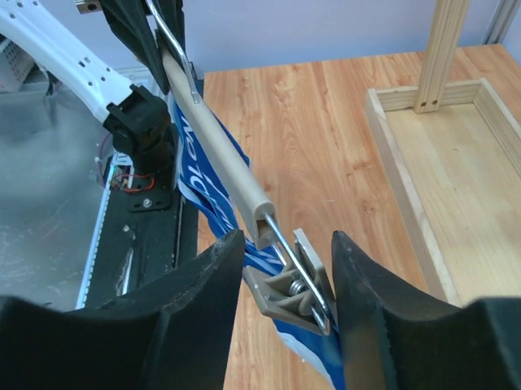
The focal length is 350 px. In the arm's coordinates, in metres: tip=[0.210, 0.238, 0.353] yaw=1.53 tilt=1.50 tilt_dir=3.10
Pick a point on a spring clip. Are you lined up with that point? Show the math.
Spring clip: pixel (294, 290)
Spot straight below the gripper: (295, 374)
Error right in the image ~ 0.004 m
Error up in the image ~ -0.026 m (measured parallel to the ground, though from here the point appears above the landing spot)
Image right, in the arm's axes = (cos(yaw), sin(yaw)) = (cos(1.53), sin(1.53)) = (0.041, 0.999)
Image up, in the arm's axes = (-sin(yaw), cos(yaw)) = (-0.999, 0.041)
Move = error right * image right + error up * image up = 0.004 * (0.041, 0.999) + (-0.026) * (-0.999, 0.041) = (0.026, 0.003) m
Goal = tip + move = (0.210, 0.238) + (0.026, 0.003) = (0.236, 0.241) m
Distance to move = sqrt(0.026**2 + 0.003**2) = 0.026 m
Lined up (within 0.02 m)? 0.026 >= 0.02, so no
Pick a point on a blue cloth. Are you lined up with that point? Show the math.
Blue cloth: pixel (204, 191)
Spot straight below the gripper: (295, 374)
Error right in the image ~ -0.061 m
Error up in the image ~ 0.071 m
Image right, in the arm's axes = (cos(yaw), sin(yaw)) = (cos(1.53), sin(1.53)) = (0.041, 0.999)
Image up, in the arm's axes = (-sin(yaw), cos(yaw)) = (-0.999, 0.041)
Move = error right * image right + error up * image up = -0.061 * (0.041, 0.999) + 0.071 * (-0.999, 0.041) = (-0.073, -0.058) m
Goal = tip + move = (0.210, 0.238) + (-0.073, -0.058) = (0.137, 0.180) m
Distance to move = sqrt((-0.073)**2 + (-0.058)**2) = 0.093 m
Lined up (within 0.02 m)? 0.093 >= 0.02, so no
